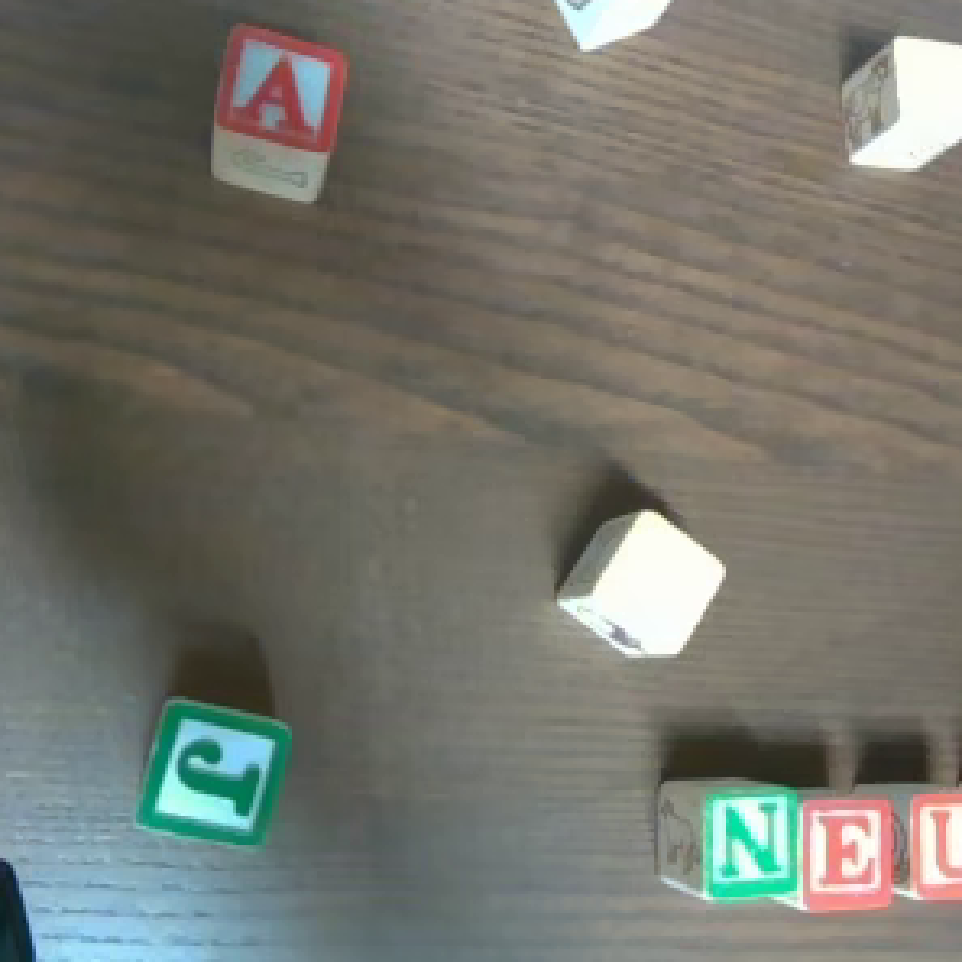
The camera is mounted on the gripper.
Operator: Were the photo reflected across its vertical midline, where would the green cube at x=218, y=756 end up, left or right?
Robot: right
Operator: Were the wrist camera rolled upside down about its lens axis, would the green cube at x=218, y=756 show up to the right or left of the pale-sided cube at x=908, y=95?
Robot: right
